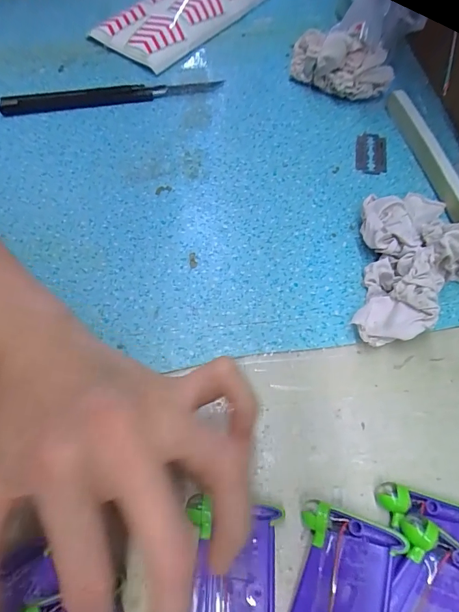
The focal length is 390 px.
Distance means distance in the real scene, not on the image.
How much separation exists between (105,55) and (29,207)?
180 millimetres

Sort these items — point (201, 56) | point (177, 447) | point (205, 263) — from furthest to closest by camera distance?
1. point (201, 56)
2. point (205, 263)
3. point (177, 447)

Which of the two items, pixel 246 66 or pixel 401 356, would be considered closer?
pixel 401 356

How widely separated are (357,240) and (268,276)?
6.4cm

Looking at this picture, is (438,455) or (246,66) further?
(246,66)

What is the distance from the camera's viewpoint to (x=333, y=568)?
0.550 ft

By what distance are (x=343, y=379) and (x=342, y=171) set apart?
0.154 meters

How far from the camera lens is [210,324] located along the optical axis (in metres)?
0.230

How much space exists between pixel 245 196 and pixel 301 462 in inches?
6.93

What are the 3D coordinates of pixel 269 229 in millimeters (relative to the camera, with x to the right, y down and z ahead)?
(27, -51, 260)

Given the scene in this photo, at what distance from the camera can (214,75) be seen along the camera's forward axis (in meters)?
0.334

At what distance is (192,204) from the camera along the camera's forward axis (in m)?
0.272

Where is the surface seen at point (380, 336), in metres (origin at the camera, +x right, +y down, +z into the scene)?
(0.084, 0.017, 0.217)

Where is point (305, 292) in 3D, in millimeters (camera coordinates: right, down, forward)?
(47, -9, 238)

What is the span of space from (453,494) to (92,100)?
0.365 meters

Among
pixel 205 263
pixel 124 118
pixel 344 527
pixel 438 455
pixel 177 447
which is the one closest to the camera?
pixel 177 447

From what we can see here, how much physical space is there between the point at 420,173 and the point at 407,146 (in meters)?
0.026

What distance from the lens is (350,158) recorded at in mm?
286

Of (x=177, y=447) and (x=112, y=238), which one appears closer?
(x=177, y=447)

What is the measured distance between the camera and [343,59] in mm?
291

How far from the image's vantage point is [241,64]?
0.332 meters

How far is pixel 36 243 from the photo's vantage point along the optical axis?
0.260 m

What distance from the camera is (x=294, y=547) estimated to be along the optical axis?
0.179m
